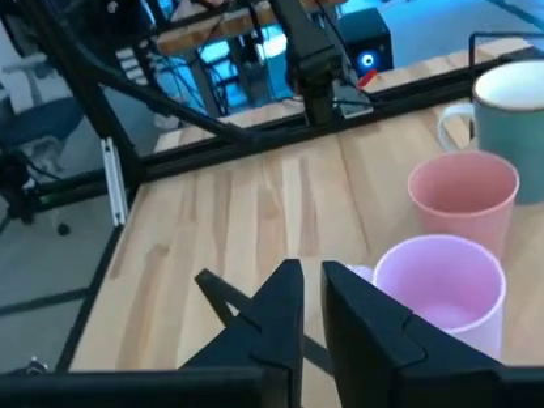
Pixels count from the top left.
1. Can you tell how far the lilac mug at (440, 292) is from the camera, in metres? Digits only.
0.35
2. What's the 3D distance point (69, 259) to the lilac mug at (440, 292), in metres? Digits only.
2.20
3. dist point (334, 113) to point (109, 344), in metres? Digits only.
0.50
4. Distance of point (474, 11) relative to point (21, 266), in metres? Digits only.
3.66
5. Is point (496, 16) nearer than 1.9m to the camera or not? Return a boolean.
False
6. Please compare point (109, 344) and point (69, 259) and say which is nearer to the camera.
point (109, 344)
